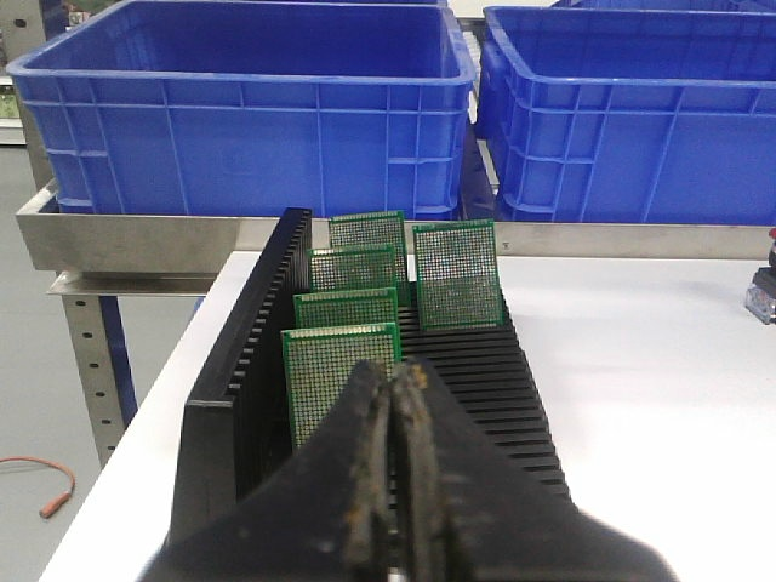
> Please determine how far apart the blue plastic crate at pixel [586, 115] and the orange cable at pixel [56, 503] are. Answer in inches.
45.0 in
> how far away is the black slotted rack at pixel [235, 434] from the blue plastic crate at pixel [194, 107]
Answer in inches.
13.8 in
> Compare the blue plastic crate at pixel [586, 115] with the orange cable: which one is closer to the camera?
the blue plastic crate
